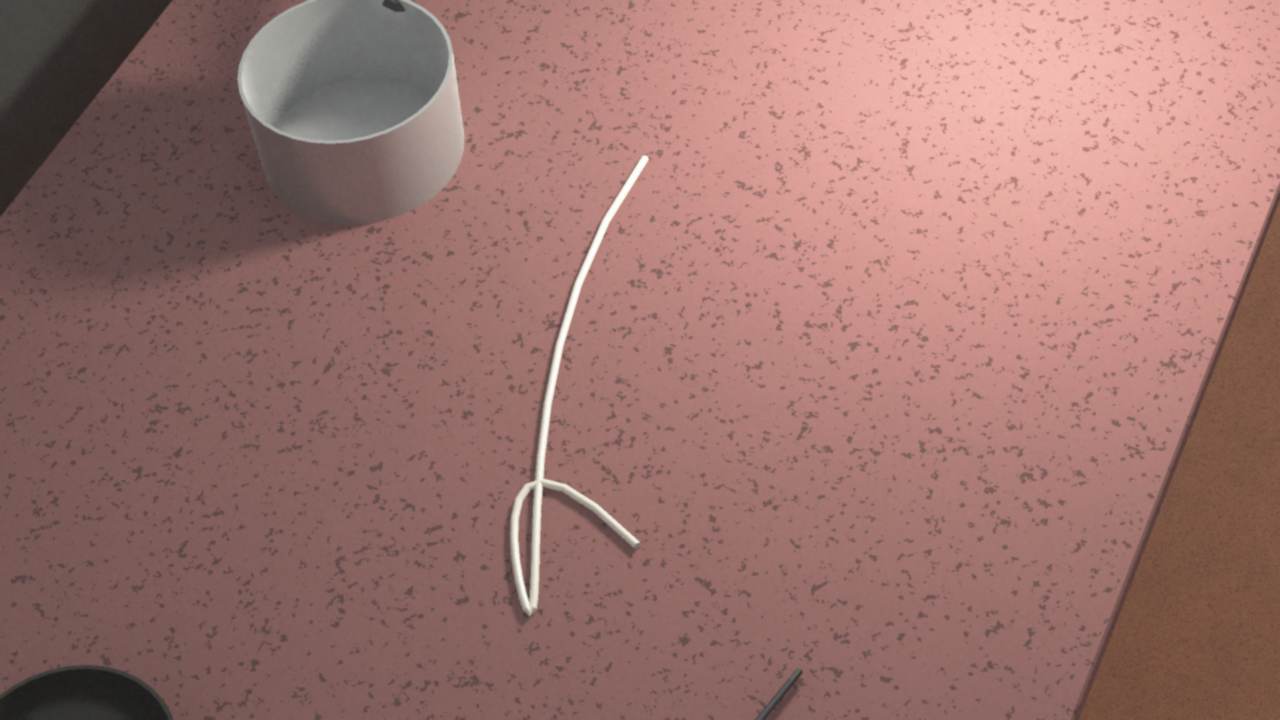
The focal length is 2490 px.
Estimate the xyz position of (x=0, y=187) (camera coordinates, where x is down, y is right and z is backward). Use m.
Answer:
(-0.153, -0.565, -2.201)

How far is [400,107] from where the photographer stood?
205.0 cm

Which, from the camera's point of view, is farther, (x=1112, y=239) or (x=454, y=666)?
(x=1112, y=239)

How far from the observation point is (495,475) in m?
1.81

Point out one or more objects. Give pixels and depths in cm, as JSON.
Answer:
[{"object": "pot", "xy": [353, 95], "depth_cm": 206.2}]

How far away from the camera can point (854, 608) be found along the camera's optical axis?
1.72m

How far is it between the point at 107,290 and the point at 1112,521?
793mm

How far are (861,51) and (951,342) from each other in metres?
0.32

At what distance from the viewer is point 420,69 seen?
2.05 metres

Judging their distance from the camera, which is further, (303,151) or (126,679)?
(303,151)

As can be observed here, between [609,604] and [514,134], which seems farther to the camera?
[514,134]

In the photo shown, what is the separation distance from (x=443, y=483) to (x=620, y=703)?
0.23m

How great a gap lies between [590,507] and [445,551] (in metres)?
0.11

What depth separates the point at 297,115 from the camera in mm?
2052

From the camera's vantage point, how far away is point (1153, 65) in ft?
6.65

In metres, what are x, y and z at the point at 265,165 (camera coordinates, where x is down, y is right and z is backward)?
(-0.155, -0.298, -1.981)

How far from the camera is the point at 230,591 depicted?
5.777 feet

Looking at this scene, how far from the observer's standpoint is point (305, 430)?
72.75 inches
